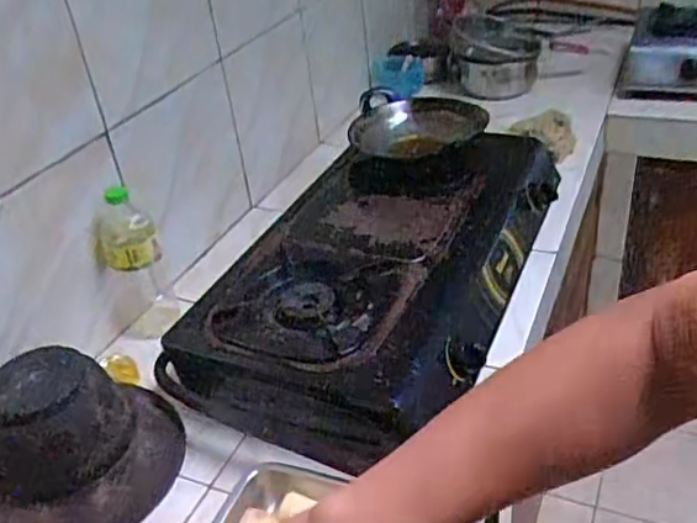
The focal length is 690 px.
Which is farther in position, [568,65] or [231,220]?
[568,65]

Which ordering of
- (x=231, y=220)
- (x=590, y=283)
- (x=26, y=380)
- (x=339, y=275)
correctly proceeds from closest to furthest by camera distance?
(x=26, y=380) < (x=339, y=275) < (x=231, y=220) < (x=590, y=283)

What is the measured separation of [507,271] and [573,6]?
1370 mm

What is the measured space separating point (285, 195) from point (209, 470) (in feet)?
2.572

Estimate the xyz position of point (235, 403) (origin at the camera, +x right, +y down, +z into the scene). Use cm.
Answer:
(-13.8, 17.4, 85.2)

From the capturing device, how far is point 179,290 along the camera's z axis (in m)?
1.271

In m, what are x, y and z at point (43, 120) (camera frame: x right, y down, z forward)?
(-0.375, -0.174, 0.865)

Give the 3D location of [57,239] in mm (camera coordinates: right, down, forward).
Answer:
(-379, -28, 915)

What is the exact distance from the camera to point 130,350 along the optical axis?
1.011 meters

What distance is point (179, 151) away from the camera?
1228mm

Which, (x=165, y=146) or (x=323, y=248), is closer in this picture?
(x=323, y=248)

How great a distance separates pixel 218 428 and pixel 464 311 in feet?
1.137

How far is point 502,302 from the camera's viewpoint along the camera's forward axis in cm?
96.1

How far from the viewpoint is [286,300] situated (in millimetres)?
919

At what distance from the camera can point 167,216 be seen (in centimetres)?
128.8

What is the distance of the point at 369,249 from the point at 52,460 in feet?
1.525

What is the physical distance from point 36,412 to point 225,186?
64.7cm

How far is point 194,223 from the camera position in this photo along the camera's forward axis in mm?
1312

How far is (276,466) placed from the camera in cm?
79.0

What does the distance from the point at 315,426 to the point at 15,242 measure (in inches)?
17.15

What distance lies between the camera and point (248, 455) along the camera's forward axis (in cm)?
84.7

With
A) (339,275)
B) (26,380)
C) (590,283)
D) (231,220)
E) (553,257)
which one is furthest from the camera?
(590,283)

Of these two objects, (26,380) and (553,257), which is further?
(553,257)
